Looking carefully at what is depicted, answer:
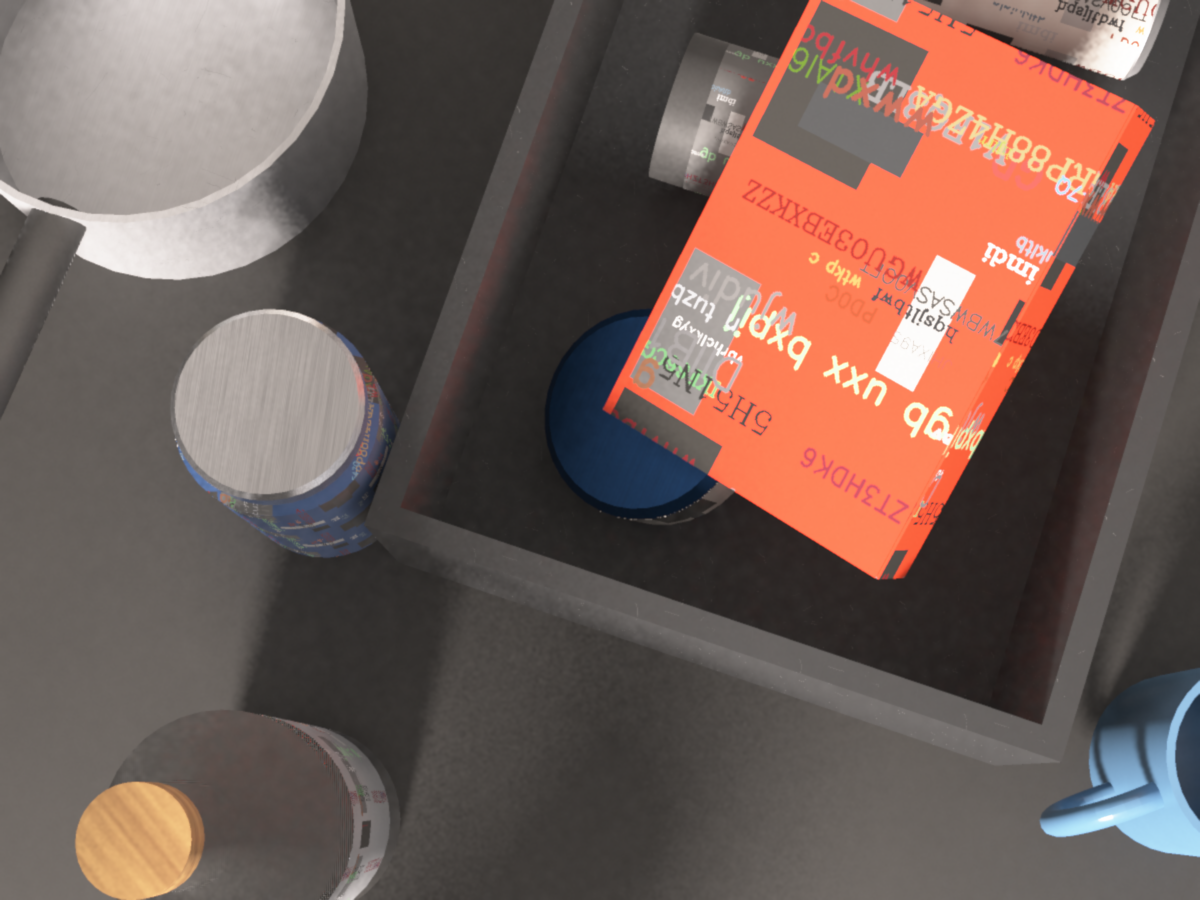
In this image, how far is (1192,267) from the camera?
2.368 feet

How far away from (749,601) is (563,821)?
0.12m

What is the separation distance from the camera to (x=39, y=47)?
85.9 cm

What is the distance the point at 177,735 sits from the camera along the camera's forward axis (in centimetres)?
61.4

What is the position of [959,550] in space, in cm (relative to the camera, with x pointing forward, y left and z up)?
(82.2, -15.0, -4.2)

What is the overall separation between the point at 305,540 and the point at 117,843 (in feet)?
0.86

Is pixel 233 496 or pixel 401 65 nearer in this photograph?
pixel 233 496

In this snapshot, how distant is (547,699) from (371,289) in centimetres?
19.0

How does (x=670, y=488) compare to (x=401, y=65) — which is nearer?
(x=670, y=488)

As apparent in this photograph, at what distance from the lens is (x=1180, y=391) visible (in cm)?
83.6

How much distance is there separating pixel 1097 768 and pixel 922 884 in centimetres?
8.5

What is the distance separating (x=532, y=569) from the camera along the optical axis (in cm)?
70.4

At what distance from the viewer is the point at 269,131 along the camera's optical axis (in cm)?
85.3

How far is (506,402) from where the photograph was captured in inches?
32.81

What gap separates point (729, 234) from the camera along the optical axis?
2.420ft

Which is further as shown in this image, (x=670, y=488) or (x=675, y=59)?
(x=675, y=59)

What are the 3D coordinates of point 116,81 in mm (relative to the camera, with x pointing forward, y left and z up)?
(857, 210, 160)
